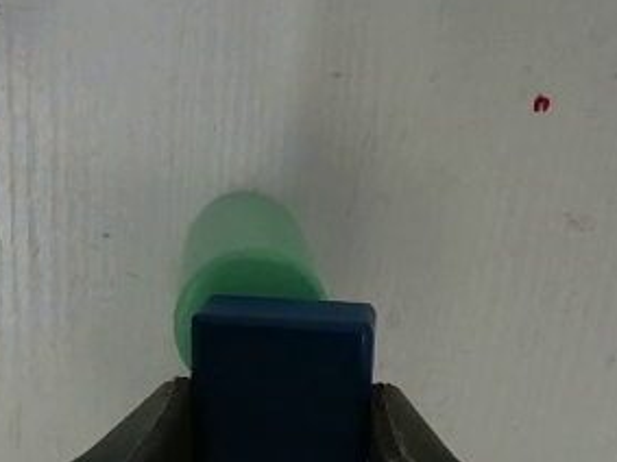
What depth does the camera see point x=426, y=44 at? 20.7 cm.
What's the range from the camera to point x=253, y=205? 19.8 cm.
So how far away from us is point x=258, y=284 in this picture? 14.9 cm.
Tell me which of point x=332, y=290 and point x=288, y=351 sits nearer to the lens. Point x=288, y=351.
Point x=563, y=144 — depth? 21.5 cm.
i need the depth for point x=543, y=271 22.1 cm.
